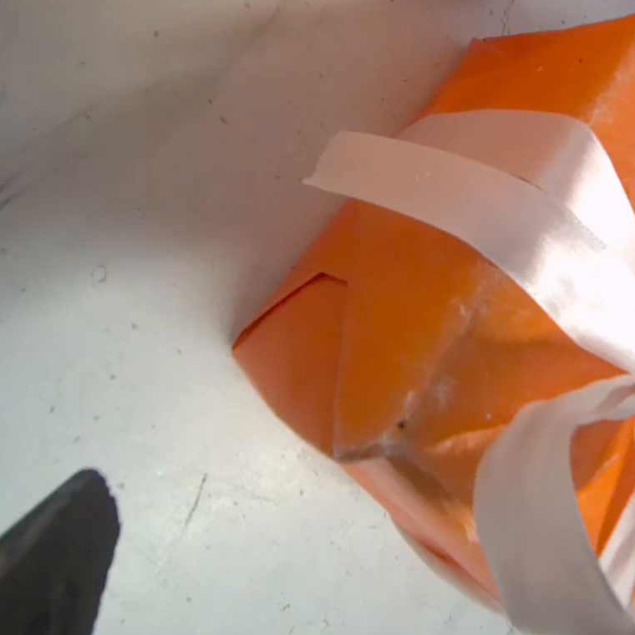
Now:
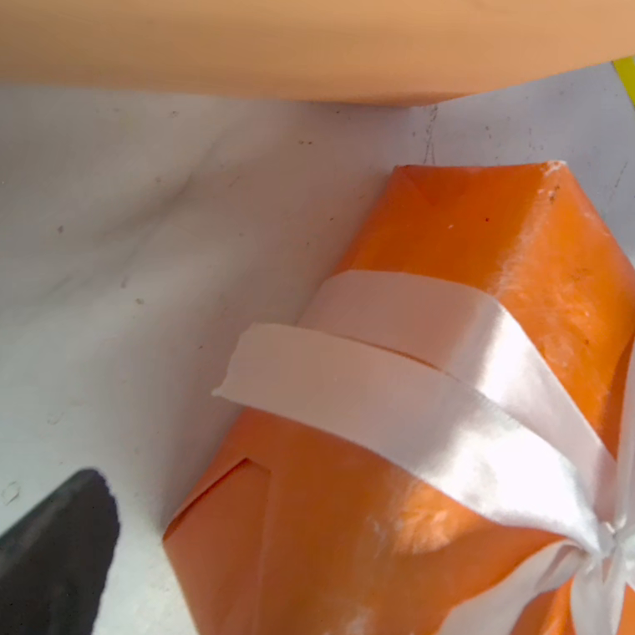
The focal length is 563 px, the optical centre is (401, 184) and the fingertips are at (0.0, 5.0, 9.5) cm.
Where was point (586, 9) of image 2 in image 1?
out of view
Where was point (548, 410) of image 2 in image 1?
[631, 247]
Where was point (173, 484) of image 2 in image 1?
[245, 300]
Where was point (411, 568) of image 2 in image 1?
[492, 354]
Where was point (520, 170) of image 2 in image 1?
[614, 22]
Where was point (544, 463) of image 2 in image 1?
[627, 290]
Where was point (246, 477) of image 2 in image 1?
[320, 290]
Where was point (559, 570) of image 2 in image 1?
[625, 404]
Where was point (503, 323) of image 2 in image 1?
[594, 151]
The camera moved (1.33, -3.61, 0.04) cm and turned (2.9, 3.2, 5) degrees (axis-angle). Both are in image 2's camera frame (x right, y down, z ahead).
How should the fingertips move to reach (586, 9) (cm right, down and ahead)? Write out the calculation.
Same point in image 1: out of view, so can't triangulate
Depth by eye ≈ 11.2 cm
Right of the camera ≈ 3.7 cm
Down from the camera ≈ -3.3 cm
From the fingertips = (right, down, depth) − fingertips = (3.7, -3.3, 11.2) − (0.0, 5.0, 9.5) = (3.7, -8.3, 1.7) cm
Between the fingers? no
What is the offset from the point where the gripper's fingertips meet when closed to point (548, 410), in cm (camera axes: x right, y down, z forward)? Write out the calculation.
Same point in image 1: (631, 247)
Lens distortion: small
Corrected for the turn = (631, 247) rotated by (-2.9, -3.2, -5) degrees = (602, 256)
Parallax in y = 256 − 410 = -154 px
Pixels from centre = 256 − 184 = 72 px
Depth = (focal length × move down − pixels from centre × move ahead) ÷ parallax = (563 × (-3.61) − 72 × 0.04) ÷ (-154) = (-2032.43 − 2.88) ÷ (-154) = -2035.31 ÷ (-154) = 13.2 cm
Right of the camera ≈ 3.4 cm
Down from the camera ≈ 5.0 cm
From the fingertips = (right, down, depth) − fingertips = (3.4, 5.0, 13.2) − (0.0, 5.0, 9.5) = (3.4, 0.0, 3.7) cm
Between the fingers? no
